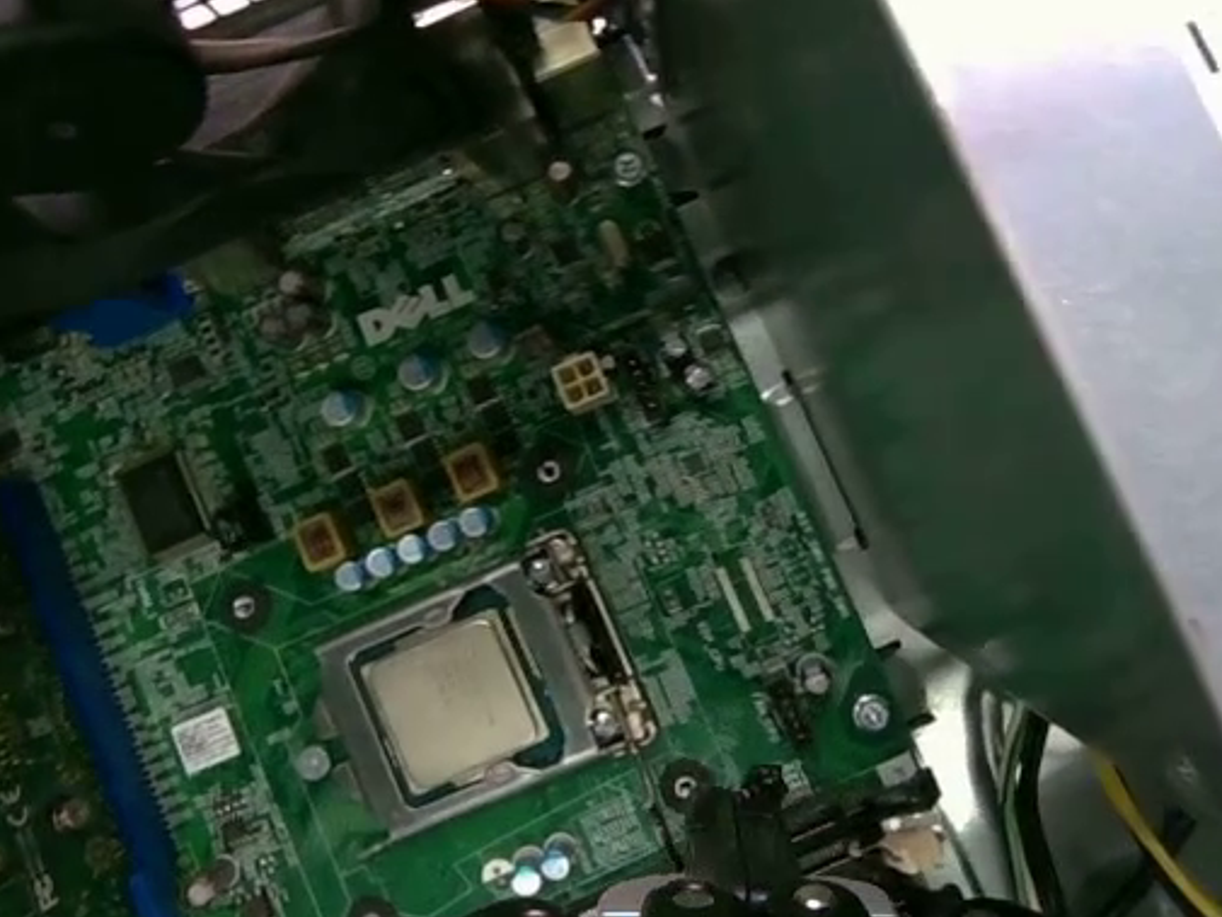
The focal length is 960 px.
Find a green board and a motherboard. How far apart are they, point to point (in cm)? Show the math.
Green board: pixel (446, 257), depth ≈ 21.8 cm
Motherboard: pixel (414, 550), depth ≈ 20.6 cm
Gap in the image plane ≈ 6.5 cm
Depth gap = 21.8 - 20.6 = 1.2 cm
Straight-line distance = √(gap in the image plane² + depth gap²) = √(6.5² + 1.2²) = 6.6 cm
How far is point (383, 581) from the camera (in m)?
0.213
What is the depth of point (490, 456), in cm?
20.9
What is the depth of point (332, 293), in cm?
21.9
